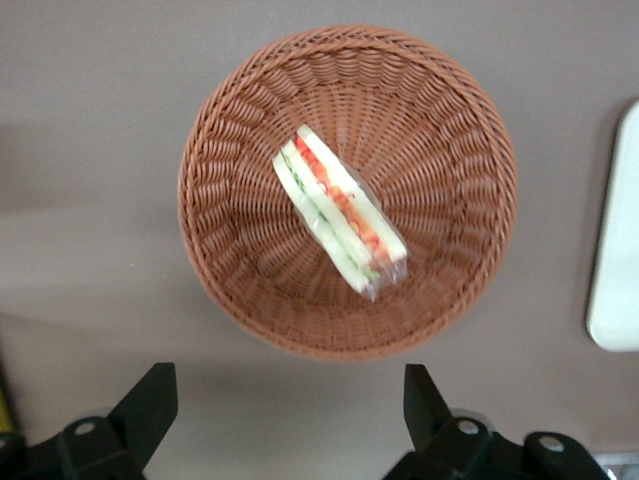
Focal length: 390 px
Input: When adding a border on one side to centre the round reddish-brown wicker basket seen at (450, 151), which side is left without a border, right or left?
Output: left
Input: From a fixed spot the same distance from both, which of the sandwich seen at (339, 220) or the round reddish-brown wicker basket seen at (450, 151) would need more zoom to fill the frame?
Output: the sandwich
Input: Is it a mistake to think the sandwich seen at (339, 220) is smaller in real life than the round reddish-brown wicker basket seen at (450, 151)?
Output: no
